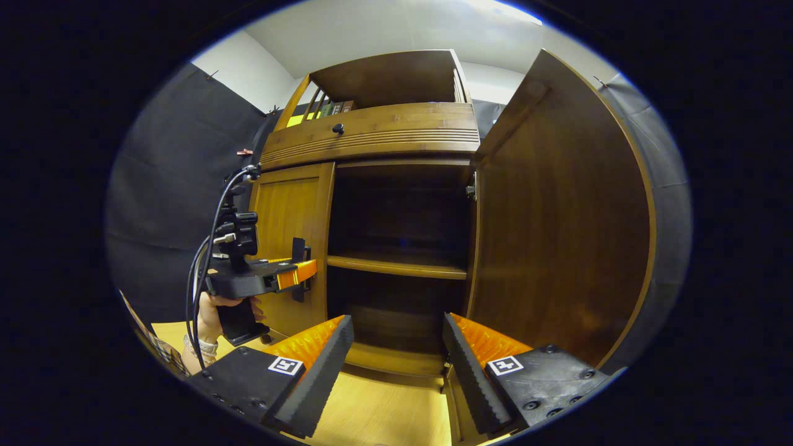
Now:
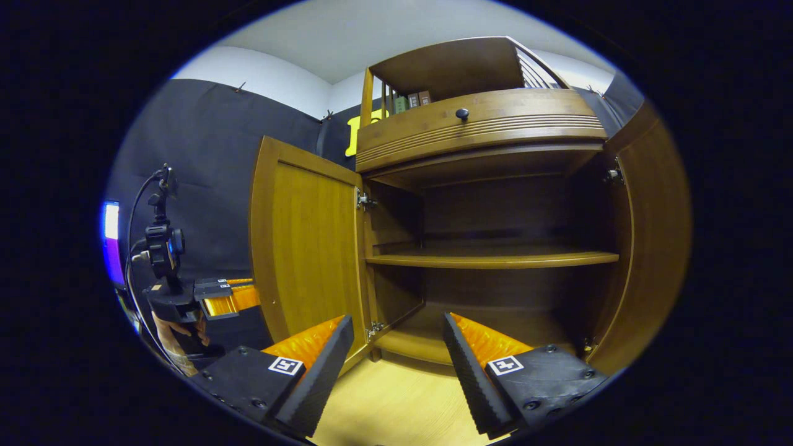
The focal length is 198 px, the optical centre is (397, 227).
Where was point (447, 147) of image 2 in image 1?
[318, 158]
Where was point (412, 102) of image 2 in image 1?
[335, 110]
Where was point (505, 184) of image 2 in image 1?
[397, 194]
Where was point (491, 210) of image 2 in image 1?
[379, 218]
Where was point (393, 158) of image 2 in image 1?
[281, 163]
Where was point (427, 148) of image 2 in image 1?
[305, 157]
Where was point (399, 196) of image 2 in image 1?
hidden
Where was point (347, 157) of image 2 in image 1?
hidden
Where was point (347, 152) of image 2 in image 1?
hidden
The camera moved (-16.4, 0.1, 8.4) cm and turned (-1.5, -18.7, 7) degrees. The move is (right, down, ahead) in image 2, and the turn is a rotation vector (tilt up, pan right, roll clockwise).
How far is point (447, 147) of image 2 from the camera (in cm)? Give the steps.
In image 1: (318, 158)
Lens distortion: too large to triangulate
Estimated depth: about 35.5 cm
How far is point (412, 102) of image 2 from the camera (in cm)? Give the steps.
In image 1: (335, 110)
Lens distortion: too large to triangulate
Estimated depth: about 64.9 cm
